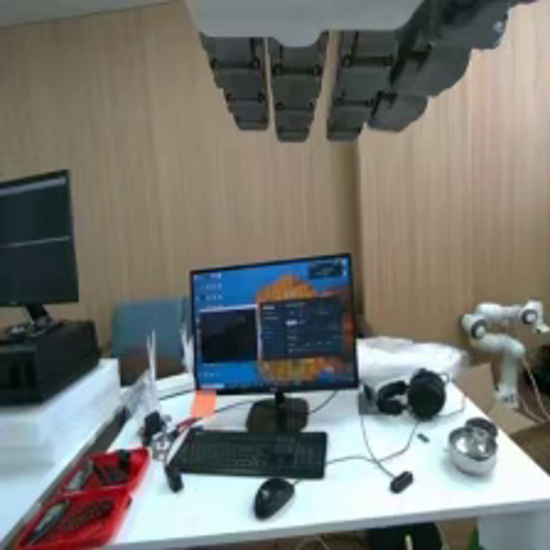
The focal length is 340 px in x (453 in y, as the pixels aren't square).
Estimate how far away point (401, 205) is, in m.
2.481
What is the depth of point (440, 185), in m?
2.460
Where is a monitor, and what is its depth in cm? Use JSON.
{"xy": [276, 327], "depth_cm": 110.2}
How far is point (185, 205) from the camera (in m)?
2.791
